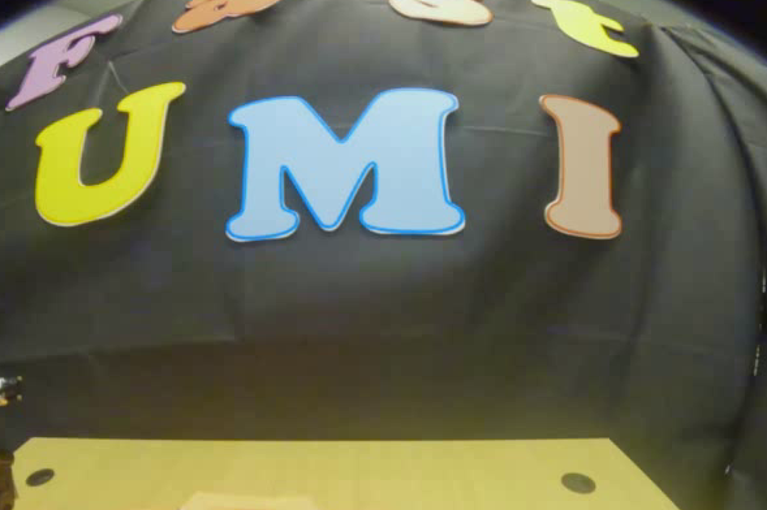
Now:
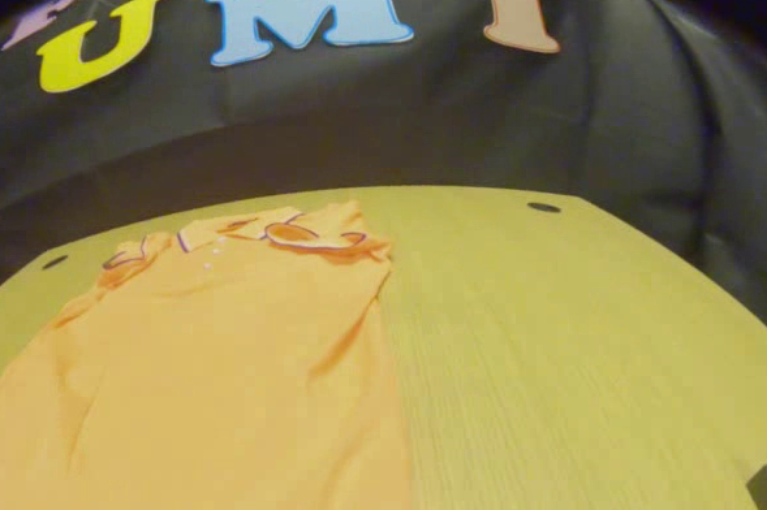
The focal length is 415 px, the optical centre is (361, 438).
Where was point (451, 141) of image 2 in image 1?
[488, 384]
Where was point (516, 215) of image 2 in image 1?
[546, 500]
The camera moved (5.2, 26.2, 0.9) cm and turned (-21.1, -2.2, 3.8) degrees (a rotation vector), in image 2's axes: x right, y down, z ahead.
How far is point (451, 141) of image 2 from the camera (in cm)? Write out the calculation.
Same point in image 1: (488, 384)
Lens distortion: too large to triangulate
Depth ≈ 53.4 cm
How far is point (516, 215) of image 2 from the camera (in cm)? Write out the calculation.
Same point in image 1: (546, 500)
Lens distortion: too large to triangulate
Depth ≈ 47.5 cm
